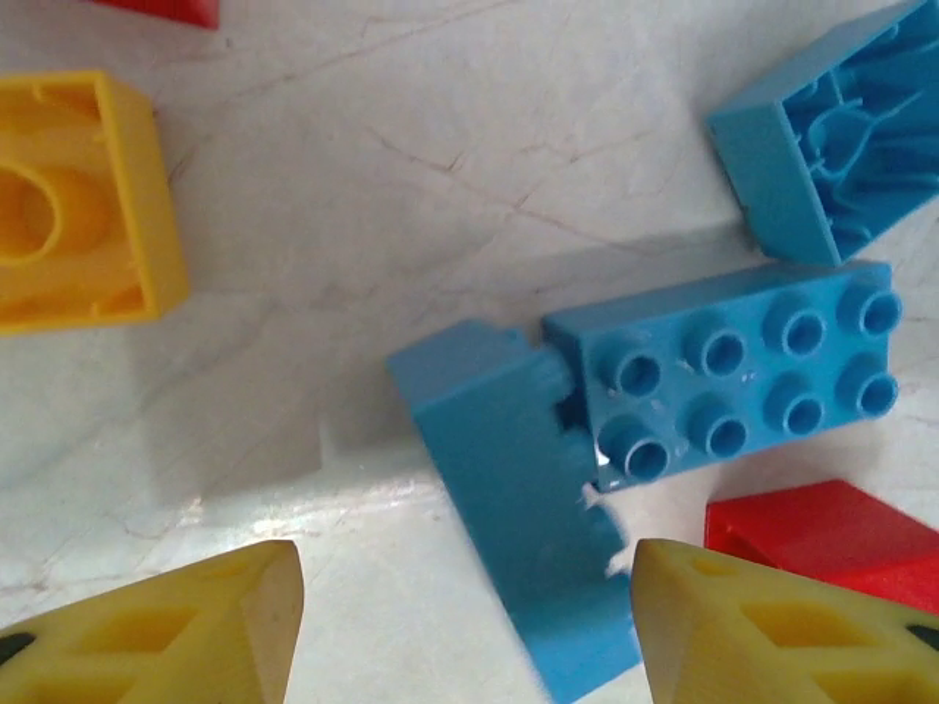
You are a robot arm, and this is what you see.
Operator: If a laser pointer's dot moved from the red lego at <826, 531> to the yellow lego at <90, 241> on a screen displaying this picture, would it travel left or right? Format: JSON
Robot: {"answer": "left"}
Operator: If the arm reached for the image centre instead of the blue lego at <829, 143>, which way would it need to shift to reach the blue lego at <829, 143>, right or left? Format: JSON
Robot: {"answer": "right"}
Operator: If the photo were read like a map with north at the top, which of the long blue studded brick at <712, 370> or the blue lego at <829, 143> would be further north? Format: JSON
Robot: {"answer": "the blue lego"}
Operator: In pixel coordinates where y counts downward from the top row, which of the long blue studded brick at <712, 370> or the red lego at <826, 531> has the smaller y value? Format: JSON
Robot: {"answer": "the long blue studded brick"}
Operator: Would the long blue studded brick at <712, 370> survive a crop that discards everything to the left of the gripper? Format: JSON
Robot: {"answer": "yes"}
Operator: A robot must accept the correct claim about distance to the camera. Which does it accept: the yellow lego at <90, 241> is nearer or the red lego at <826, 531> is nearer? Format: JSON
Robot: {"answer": "the yellow lego is nearer"}
